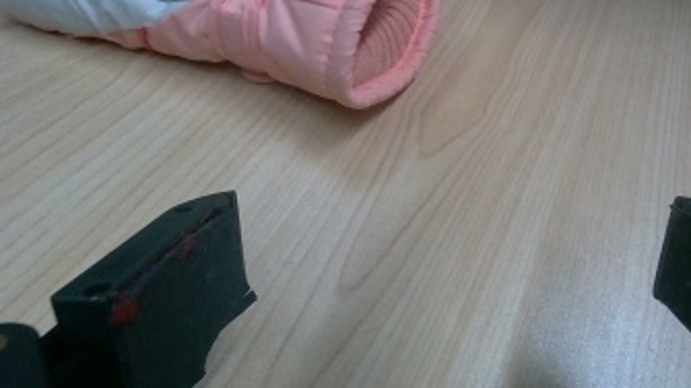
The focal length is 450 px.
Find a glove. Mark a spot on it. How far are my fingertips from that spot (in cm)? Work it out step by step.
Where the fingertips would meet: at (446, 228), depth: about 11.4 cm
Glove: at (318, 17), depth: about 14.5 cm
Ahead = object depth - fingertip depth = 14.5 - 11.4 = 3.1 cm
Right of the fingertips: about -3.9 cm
Down from the fingertips: about -6.6 cm
Distance = sqrt(ahead^2 + right^2 + down^2) = sqrt(3.1^2 + (-3.9)^2 + (-6.6)^2) = 8.3 cm
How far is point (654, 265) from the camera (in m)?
0.137
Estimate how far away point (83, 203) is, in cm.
14.1
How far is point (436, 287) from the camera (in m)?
0.129
